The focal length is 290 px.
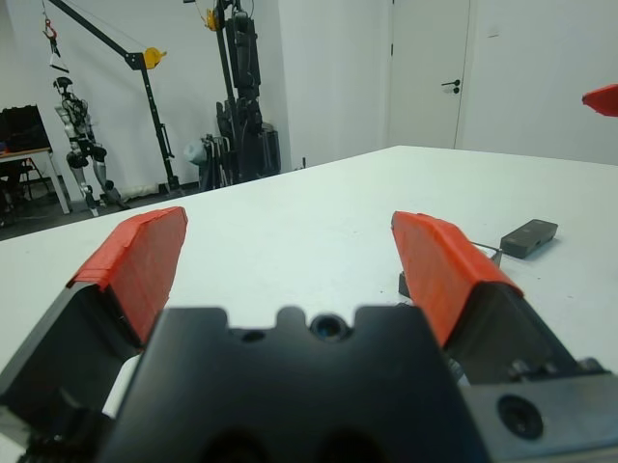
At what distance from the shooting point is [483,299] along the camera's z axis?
0.08m

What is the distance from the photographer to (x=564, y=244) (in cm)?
34.8

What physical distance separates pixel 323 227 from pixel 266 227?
8.7 cm

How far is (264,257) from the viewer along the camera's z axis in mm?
363

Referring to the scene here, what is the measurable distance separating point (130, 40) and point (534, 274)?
3343 millimetres

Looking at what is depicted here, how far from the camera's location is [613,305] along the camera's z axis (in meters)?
0.24

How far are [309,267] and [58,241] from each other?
1.266 ft

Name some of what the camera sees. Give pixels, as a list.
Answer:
- crane (151, 98)

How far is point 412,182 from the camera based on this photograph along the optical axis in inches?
24.85

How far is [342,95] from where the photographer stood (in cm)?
287.2

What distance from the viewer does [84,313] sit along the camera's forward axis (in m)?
0.07

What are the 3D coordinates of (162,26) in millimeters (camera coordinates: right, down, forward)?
(-1155, -1954, 2597)

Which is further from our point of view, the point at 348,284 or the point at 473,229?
the point at 473,229

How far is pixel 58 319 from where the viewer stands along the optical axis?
6.5 centimetres

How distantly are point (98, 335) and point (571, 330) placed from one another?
0.31 m

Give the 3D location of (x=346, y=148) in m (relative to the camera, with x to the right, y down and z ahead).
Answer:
(0.594, -1.012, 3.105)

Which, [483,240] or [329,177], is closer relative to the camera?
[483,240]

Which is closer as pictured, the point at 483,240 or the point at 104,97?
the point at 483,240
